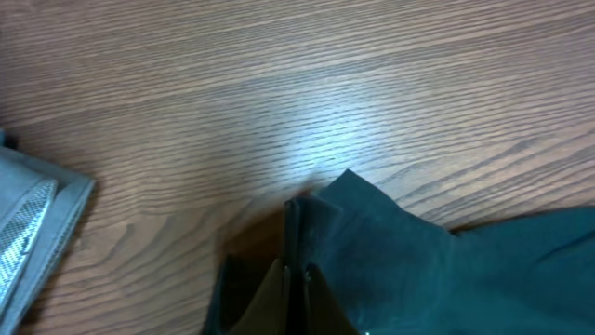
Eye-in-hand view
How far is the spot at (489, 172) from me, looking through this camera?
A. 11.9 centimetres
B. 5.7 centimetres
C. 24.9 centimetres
C
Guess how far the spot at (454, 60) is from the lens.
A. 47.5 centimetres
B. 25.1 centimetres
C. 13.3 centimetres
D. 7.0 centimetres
B
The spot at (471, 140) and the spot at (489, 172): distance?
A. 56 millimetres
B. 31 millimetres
B
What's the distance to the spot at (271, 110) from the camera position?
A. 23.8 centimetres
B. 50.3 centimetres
A
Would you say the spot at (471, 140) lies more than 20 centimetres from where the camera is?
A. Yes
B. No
A
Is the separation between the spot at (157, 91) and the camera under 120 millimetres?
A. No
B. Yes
A
